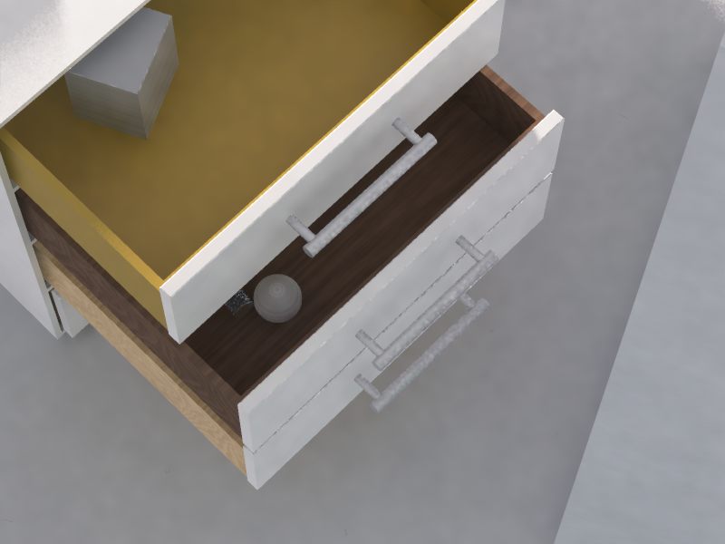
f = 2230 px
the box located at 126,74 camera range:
1.71m
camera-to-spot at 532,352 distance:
2.07m
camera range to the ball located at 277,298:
1.81m
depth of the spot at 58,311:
2.02m
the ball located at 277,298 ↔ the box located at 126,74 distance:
0.23m
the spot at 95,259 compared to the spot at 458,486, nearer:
The spot at 95,259
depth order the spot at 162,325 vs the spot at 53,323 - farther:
The spot at 53,323
